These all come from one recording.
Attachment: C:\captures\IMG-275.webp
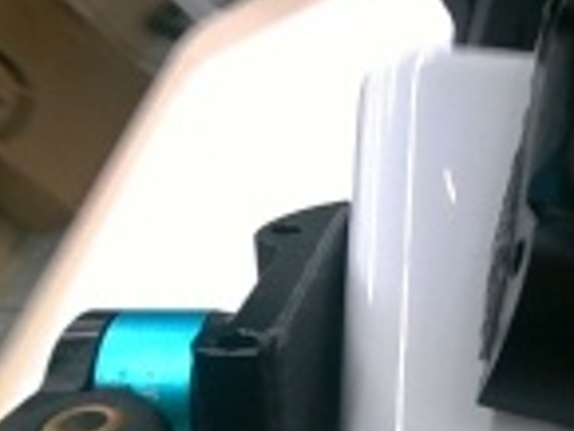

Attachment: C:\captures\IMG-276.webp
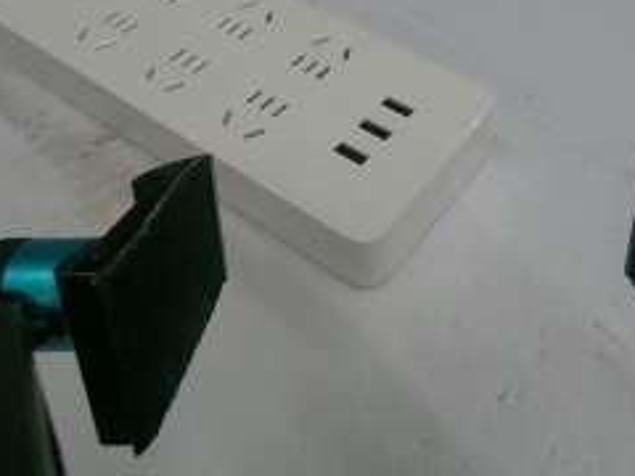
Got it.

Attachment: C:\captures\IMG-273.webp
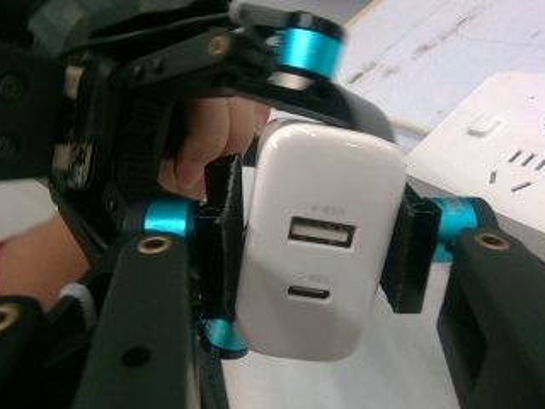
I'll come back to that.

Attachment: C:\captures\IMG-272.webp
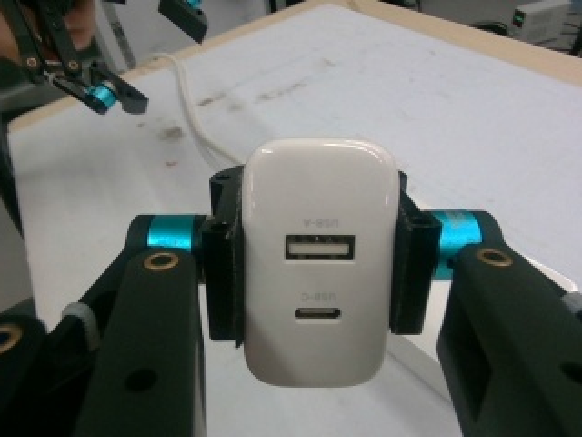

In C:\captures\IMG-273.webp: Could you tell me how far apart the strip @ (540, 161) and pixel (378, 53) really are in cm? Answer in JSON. {"answer_cm": 27.5}
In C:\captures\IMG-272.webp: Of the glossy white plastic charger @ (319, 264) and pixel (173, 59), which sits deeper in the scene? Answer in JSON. {"answer": "pixel (173, 59)"}
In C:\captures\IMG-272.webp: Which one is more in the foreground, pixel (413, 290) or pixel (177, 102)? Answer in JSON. {"answer": "pixel (413, 290)"}
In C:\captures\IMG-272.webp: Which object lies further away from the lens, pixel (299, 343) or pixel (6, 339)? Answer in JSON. {"answer": "pixel (299, 343)"}
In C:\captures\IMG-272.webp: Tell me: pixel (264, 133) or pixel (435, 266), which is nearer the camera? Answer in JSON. {"answer": "pixel (435, 266)"}
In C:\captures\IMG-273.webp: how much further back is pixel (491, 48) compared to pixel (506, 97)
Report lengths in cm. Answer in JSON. {"answer_cm": 8.7}
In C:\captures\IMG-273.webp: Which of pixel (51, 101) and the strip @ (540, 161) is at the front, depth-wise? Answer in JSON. {"answer": "pixel (51, 101)"}
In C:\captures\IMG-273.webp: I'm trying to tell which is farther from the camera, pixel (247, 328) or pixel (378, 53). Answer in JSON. {"answer": "pixel (378, 53)"}
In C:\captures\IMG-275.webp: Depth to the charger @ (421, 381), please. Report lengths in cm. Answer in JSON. {"answer_cm": 8.3}
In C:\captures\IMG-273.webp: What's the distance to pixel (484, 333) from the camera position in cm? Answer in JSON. {"answer_cm": 6.1}
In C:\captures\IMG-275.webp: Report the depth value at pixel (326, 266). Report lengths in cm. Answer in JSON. {"answer_cm": 9.0}
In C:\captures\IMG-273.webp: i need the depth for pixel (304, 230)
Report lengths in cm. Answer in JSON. {"answer_cm": 9.0}
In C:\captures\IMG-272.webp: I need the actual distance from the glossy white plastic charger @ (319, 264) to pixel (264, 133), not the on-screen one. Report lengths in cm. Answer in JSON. {"answer_cm": 31.9}
